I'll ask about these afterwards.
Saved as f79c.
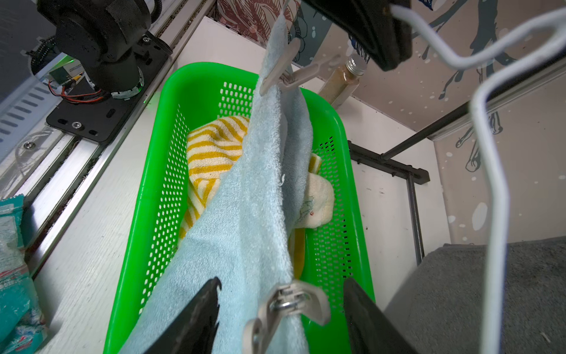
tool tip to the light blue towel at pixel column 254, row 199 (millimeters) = 82
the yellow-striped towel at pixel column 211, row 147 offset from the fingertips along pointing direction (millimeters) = 177
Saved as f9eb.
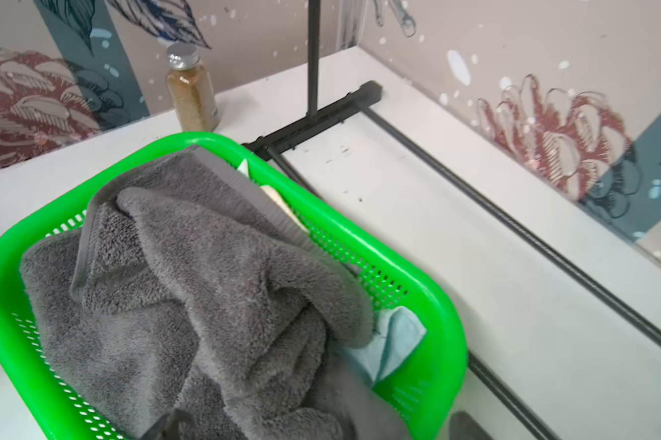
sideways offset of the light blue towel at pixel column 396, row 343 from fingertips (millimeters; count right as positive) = 72
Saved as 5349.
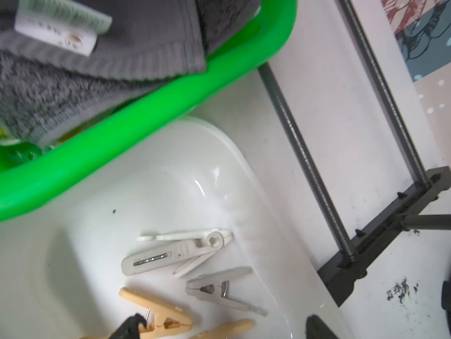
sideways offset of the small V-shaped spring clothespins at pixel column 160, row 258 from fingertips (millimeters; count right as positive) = -51
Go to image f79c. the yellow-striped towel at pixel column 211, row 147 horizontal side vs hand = left
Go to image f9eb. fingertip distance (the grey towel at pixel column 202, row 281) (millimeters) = 144
